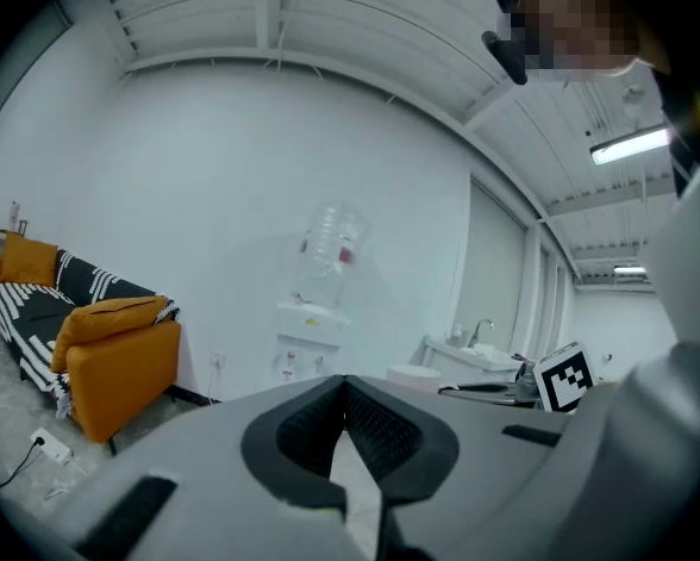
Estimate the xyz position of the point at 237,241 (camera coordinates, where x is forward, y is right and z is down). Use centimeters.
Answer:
(90.4, -63.4, -22.8)

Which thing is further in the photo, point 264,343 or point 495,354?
point 495,354

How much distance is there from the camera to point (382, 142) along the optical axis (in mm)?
1202

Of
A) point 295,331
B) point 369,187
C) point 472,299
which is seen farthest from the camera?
point 472,299

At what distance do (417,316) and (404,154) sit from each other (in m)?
1.261

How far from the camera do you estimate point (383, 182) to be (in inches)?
46.44

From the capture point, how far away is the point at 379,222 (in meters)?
1.153

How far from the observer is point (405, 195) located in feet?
4.019

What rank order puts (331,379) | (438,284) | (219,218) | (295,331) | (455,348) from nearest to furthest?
(331,379)
(295,331)
(219,218)
(455,348)
(438,284)

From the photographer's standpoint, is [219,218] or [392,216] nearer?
[219,218]

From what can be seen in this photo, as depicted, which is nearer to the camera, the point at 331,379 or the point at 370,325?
the point at 331,379

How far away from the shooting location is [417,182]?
126.7 centimetres

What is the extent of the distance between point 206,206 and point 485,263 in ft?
7.935

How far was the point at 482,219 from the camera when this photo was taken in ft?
5.596

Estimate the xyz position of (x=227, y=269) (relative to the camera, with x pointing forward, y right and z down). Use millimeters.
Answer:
(885, -681, -65)

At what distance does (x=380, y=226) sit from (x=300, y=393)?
1171 mm

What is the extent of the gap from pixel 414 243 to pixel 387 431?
1287mm

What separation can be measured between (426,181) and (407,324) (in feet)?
3.701

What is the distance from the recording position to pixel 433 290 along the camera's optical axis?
1.263m

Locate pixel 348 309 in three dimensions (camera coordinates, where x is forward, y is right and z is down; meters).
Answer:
(1.064, -0.010, 0.172)

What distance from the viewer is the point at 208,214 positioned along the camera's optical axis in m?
0.854

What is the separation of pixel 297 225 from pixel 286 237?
9.5cm

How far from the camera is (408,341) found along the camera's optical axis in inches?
46.57
